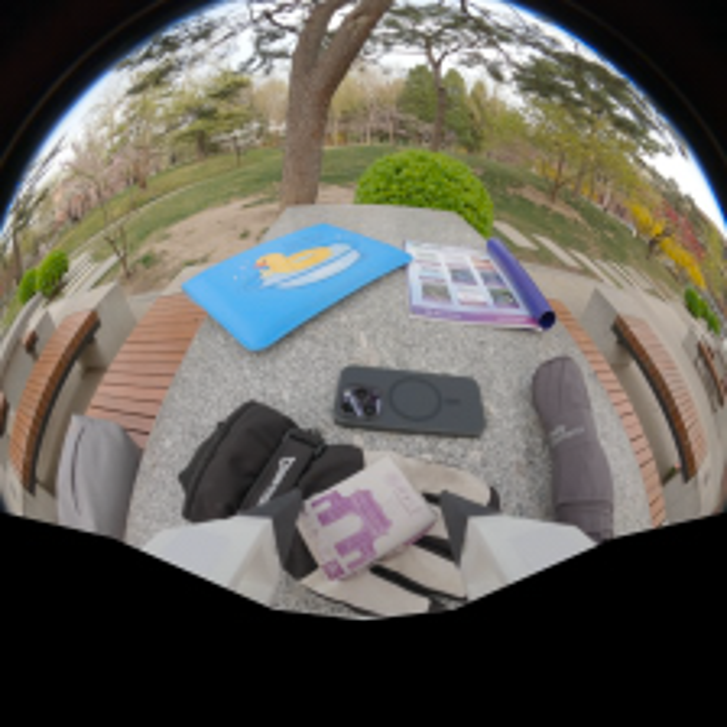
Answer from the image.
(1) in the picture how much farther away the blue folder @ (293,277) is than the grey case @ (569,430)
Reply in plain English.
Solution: About 18.7 cm further away.
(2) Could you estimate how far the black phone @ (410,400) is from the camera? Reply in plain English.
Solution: Approximately 26.8 cm.
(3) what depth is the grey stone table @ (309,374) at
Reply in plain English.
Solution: Maybe 29.8 cm.
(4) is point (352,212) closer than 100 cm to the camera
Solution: Yes.
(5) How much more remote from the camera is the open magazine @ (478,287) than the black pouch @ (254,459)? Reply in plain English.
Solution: 25.5 cm behind.
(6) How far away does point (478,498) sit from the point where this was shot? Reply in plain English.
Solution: 17.5 cm from the camera.
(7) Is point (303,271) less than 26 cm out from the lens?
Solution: No.
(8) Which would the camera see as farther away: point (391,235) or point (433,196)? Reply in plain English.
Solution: Point (433,196) sits farther back.
